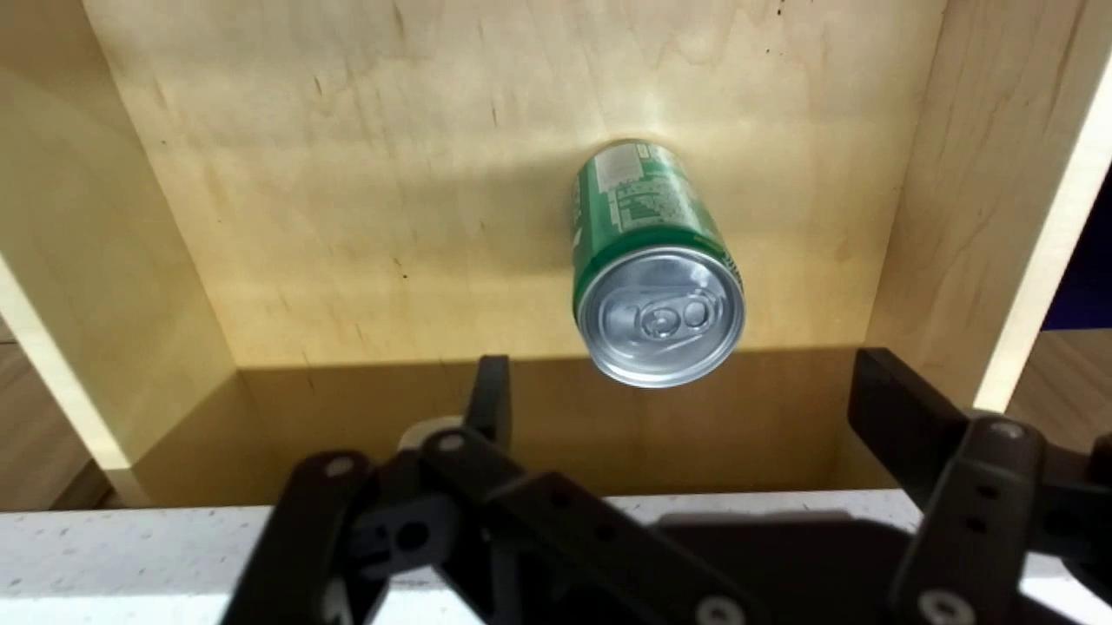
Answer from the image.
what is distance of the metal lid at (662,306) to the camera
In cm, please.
20.2 centimetres

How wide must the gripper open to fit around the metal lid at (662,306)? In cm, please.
5.2 centimetres

